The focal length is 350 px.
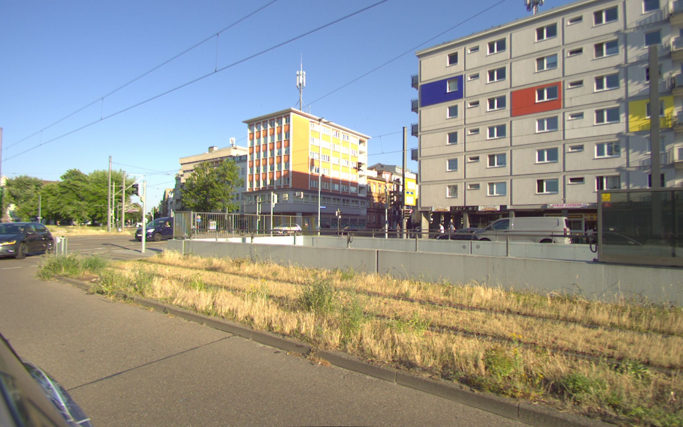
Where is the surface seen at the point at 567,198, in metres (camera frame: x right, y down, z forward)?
(20.50, -1.19, 31.44)

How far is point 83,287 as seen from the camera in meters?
7.60

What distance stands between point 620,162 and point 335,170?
53.5 metres

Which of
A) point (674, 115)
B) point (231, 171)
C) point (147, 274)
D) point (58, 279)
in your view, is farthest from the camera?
point (231, 171)

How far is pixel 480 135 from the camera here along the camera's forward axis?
3619 centimetres

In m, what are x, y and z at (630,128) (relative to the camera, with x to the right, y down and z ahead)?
(24.00, -6.63, 28.92)

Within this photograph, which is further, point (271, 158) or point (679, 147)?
point (271, 158)

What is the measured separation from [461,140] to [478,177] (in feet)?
14.4

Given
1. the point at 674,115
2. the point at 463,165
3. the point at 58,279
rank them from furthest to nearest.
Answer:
the point at 463,165
the point at 674,115
the point at 58,279

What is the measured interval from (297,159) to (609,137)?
48501 mm

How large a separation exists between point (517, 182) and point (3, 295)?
36310mm

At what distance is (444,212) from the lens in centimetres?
4506

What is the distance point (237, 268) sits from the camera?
35.2 feet

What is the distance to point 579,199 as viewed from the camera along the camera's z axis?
30.9 m

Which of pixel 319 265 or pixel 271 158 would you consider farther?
pixel 271 158

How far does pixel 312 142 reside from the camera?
71.4 meters

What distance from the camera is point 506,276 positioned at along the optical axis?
7.06 m

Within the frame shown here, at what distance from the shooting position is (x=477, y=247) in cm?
1504

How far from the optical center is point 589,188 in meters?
30.5

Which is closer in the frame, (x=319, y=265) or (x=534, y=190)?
(x=319, y=265)

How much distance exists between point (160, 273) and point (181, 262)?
262 centimetres

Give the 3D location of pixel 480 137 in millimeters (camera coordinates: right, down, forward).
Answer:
(14753, -7439, 36207)

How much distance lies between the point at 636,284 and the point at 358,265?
553 centimetres
